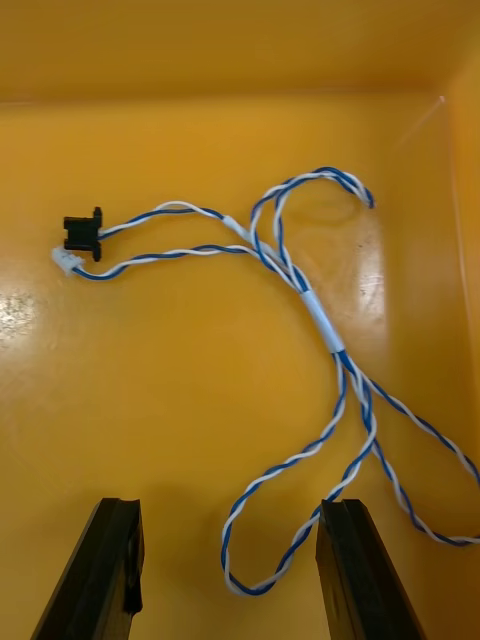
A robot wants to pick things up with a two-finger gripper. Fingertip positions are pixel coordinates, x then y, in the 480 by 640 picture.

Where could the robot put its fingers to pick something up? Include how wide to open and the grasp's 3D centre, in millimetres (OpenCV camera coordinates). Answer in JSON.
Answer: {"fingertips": [[41, 216], [131, 255]], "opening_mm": 29, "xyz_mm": [-43, -25, 116]}

